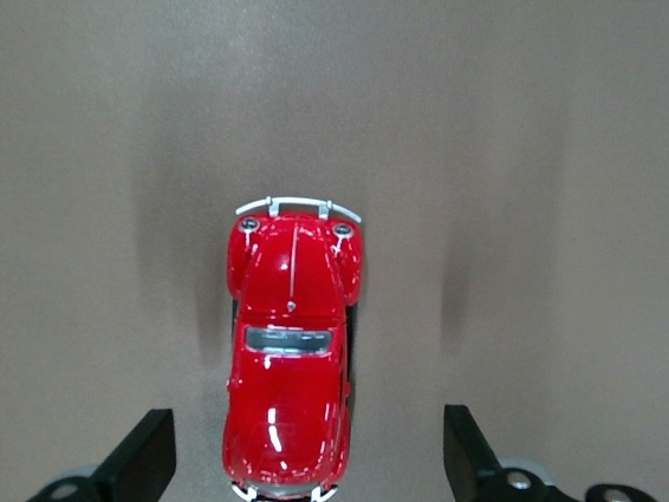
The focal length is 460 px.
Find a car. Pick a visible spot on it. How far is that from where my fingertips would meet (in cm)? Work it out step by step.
Where the fingertips would meet: at (311, 416), depth ≈ 16.4 cm
Car: at (296, 247), depth ≈ 14.0 cm
Ahead = object depth - fingertip depth = 14.0 - 16.4 = -2.4 cm
Right of the fingertips ≈ -0.3 cm
Down from the fingertips ≈ -6.1 cm
Distance = sqrt(ahead^2 + right^2 + down^2) = sqrt((-2.4)^2 + (-0.3)^2 + (-6.1)^2) = 6.6 cm
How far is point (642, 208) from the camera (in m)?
0.174
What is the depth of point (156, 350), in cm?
17.3
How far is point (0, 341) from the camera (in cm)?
17.0
